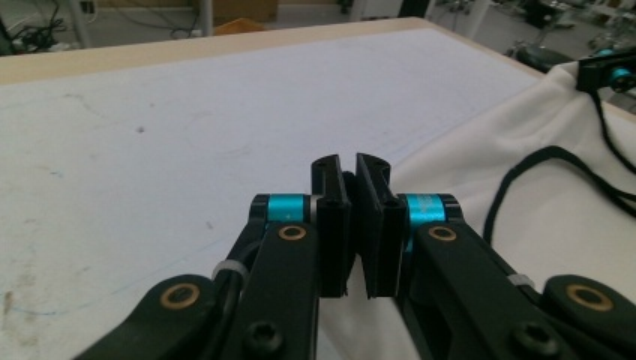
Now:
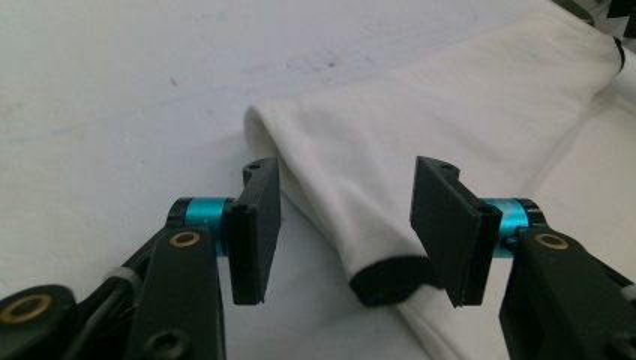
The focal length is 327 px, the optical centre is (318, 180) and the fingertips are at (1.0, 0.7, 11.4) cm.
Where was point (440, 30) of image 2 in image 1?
[440, 129]
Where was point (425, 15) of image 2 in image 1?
[425, 115]
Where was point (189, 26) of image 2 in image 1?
[219, 164]
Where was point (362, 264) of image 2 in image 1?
out of view
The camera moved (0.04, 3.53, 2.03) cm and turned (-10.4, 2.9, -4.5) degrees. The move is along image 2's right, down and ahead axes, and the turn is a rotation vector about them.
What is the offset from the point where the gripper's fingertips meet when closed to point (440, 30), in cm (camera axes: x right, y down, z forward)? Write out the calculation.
Same point in image 1: (440, 129)
Lens distortion: small
With the camera's turn undone = (440, 129) rotated by (10.4, -2.9, 4.5) degrees = (432, 77)
Parallax in y = 77 - 30 = 47 px
Pixels from centre = 77 - 180 = -103 px
Depth = (focal length * move down - pixels from centre * move ahead) / parallax = (327 * 3.53 - (-103) * 2.03) / 47 = (1154.31 - (-209.09)) / 47 = 1363.4 / 47 = 29.0 cm
Right of the camera = (x - centre x) * depth / focal length = (440 - 318) * 29.0 / 327 = 10.8 cm
Down from the camera = (y - centre y) * depth / focal length = (30 - 180) * 29.0 / 327 = -13.3 cm
Offset = (right, down, depth) - fingertips = (10.8, -13.3, 29.0) - (1.0, 0.7, 11.4) = (9.8, -14.0, 17.6) cm
Would the fingertips close on that exact spot? no
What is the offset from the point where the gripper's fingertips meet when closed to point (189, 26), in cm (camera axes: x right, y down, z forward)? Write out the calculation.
Same point in image 1: (219, 164)
Lens distortion: small
With the camera's turn undone = (219, 164) rotated by (10.4, -2.9, 4.5) degrees = (202, 94)
Parallax in y = 94 - 26 = 68 px
Pixels from centre = 94 - 180 = -86 px
Depth = (focal length * move down - pixels from centre * move ahead) / parallax = (327 * 3.53 - (-86) * 2.03) / 68 = (1154.31 - (-174.58)) / 68 = 1328.89 / 68 = 19.5 cm
Right of the camera = (x - centre x) * depth / focal length = (189 - 318) * 19.5 / 327 = -7.7 cm
Down from the camera = (y - centre y) * depth / focal length = (26 - 180) * 19.5 / 327 = -9.2 cm
Offset = (right, down, depth) - fingertips = (-7.7, -9.2, 19.5) - (1.0, 0.7, 11.4) = (-8.7, -9.9, 8.1) cm
Would the fingertips close on that exact spot? no
